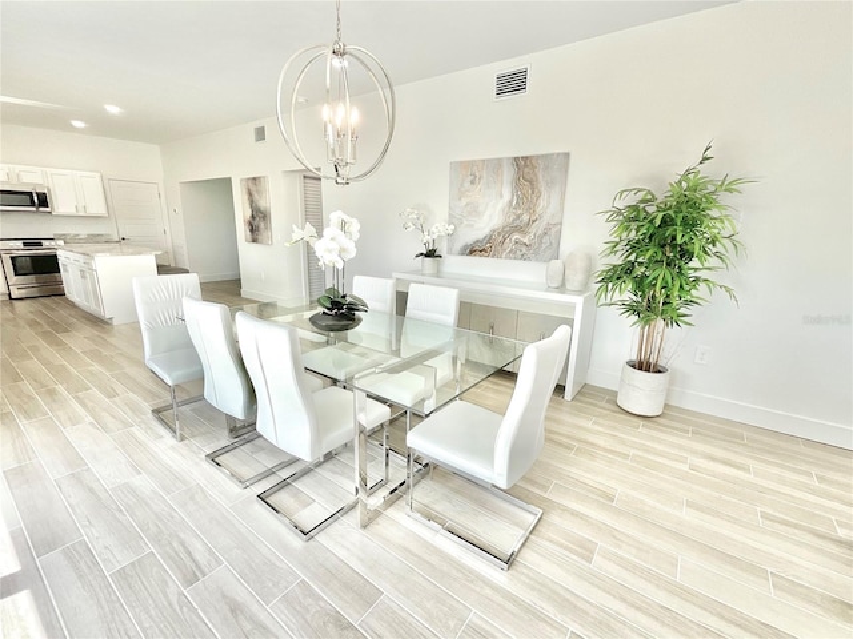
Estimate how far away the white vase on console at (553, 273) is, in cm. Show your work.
Edges: (555, 259), (555, 288)
Real size ≈ 24.5 cm
Apparent size = 288 − 259 = 29 px
Focal length ≈ 370 px
Depth = focal length × real size / apparent size = 370 × 24.5 / 29 = 312.6 cm
